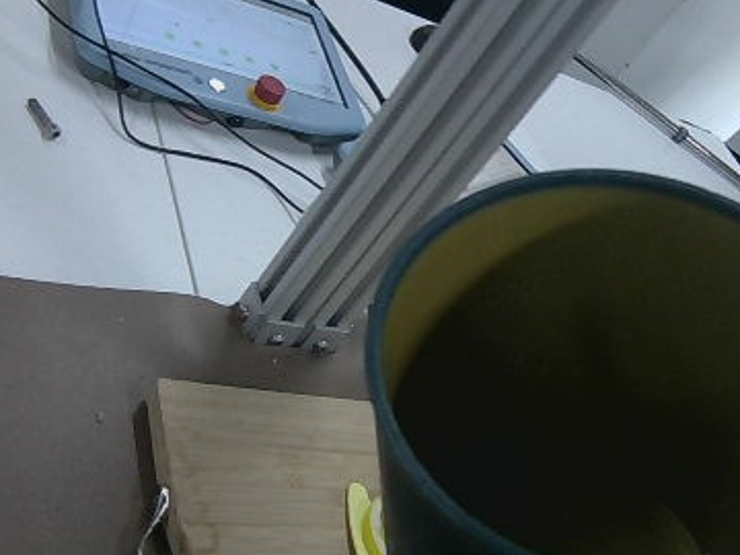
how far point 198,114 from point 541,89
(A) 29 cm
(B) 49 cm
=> (B)
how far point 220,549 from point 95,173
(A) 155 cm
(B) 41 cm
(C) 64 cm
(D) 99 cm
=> (B)
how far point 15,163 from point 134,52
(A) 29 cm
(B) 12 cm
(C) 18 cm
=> (C)
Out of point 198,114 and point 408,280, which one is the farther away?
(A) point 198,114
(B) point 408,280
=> (A)
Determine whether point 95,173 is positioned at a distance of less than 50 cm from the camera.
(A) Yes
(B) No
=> (B)
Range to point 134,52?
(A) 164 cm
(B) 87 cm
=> (B)
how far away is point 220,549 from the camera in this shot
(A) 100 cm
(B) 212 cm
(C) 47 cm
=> (C)
